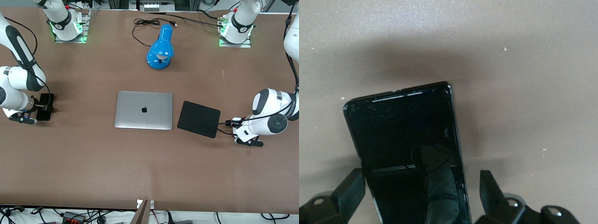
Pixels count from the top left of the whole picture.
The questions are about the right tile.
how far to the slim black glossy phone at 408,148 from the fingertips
I'd put it at 0.042 metres.
